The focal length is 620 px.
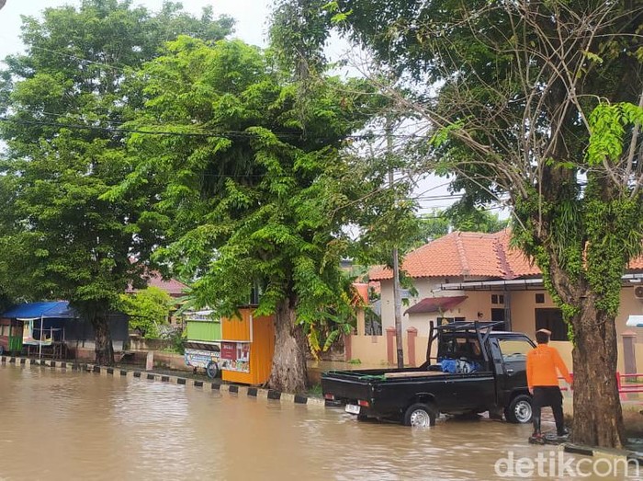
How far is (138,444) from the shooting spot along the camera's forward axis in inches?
376

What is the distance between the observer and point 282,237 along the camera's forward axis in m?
14.1

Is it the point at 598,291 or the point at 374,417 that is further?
the point at 374,417

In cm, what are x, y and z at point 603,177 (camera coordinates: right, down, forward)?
(419, -93, 927)

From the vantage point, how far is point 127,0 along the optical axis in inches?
1095

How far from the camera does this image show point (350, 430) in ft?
35.8

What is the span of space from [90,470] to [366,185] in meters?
6.86

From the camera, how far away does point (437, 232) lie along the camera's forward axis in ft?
132

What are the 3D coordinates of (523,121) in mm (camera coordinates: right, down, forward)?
(3106, -1825, 9594)

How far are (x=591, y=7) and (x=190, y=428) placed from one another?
9.68 m

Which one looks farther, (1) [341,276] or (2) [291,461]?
(1) [341,276]

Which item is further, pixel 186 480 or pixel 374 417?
pixel 374 417

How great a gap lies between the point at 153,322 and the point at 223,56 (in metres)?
19.6

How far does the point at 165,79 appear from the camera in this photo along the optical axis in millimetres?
16000

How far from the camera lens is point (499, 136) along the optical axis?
12.0 metres

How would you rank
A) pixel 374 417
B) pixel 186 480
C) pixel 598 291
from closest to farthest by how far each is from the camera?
pixel 186 480
pixel 598 291
pixel 374 417

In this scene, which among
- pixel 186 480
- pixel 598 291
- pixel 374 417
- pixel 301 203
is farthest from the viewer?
pixel 301 203

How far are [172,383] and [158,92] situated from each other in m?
8.94

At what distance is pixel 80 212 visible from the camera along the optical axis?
931 inches

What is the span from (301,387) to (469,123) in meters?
8.48

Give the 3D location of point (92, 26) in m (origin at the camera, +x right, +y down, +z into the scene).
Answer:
(-9.32, -8.70, 25.33)

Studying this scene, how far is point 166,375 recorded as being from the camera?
68.1 feet

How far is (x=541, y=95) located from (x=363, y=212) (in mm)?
4031
